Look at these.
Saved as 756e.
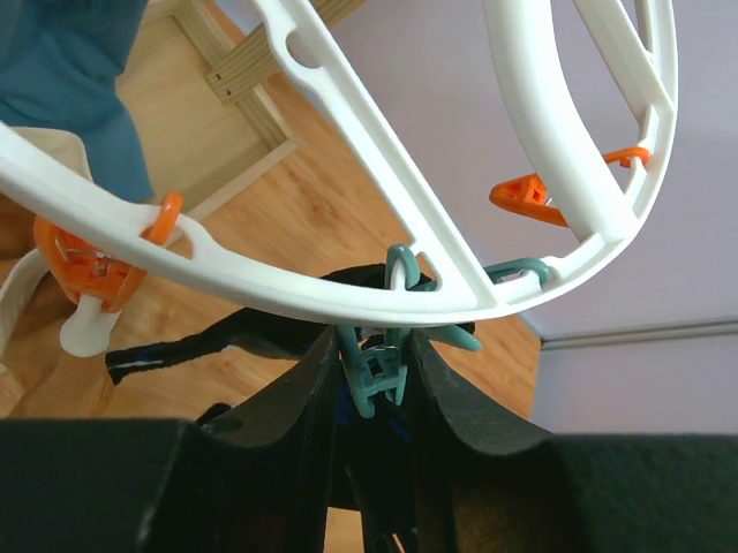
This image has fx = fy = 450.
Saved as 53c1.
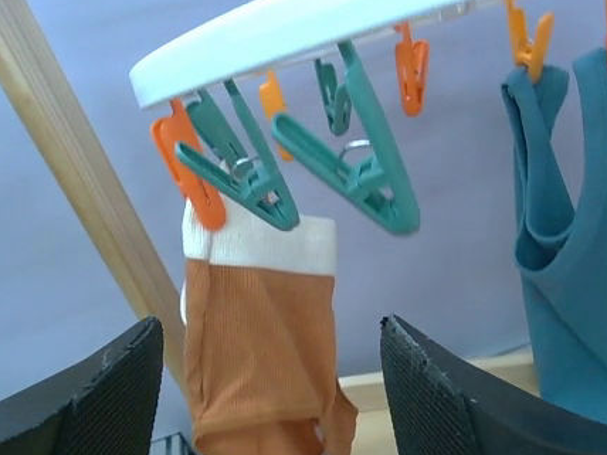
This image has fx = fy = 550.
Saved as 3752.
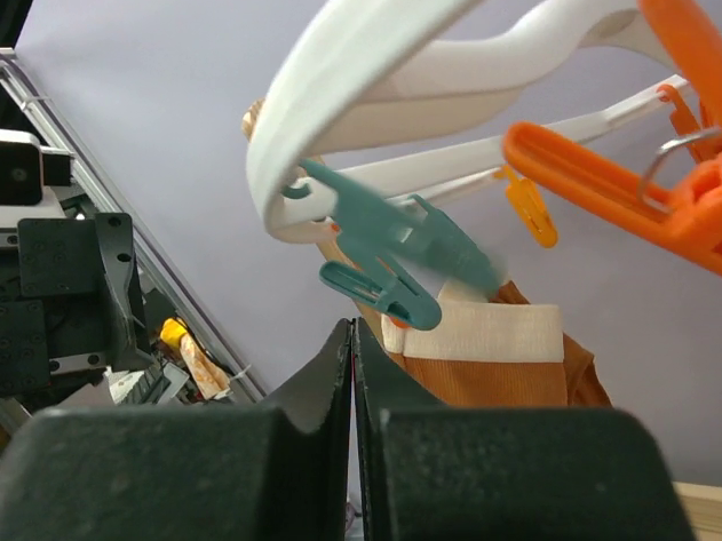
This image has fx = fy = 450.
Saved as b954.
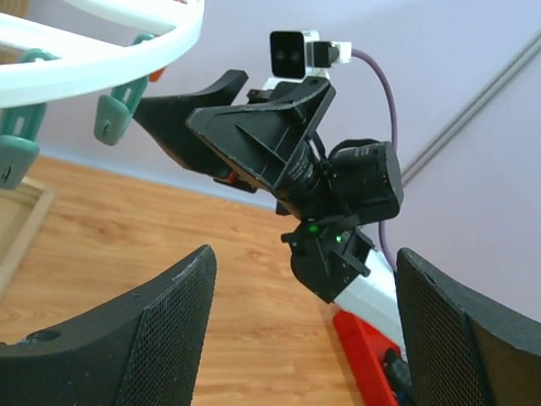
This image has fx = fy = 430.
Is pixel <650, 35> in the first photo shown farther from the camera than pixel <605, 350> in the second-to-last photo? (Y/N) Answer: N
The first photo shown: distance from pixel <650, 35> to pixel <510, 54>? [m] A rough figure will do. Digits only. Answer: 0.10
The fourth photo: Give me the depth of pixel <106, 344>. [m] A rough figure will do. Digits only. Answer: 0.07
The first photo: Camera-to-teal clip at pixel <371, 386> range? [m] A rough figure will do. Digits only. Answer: 0.14
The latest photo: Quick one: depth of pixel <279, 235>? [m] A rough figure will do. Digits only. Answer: 1.02
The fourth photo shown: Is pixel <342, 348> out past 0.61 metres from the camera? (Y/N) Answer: Y
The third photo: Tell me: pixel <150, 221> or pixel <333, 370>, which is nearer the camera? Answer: pixel <333, 370>
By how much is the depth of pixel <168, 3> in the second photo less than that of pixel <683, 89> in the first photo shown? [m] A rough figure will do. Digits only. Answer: 0.08
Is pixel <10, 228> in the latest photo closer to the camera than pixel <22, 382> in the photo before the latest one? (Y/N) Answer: N
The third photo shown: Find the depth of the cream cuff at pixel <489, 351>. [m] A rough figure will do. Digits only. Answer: 0.25
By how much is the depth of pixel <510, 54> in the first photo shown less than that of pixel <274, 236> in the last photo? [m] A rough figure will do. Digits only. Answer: 0.86
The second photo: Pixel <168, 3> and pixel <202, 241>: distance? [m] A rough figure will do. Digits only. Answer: 0.29
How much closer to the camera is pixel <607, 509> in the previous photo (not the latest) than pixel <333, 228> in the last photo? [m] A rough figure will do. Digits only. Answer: 0.37
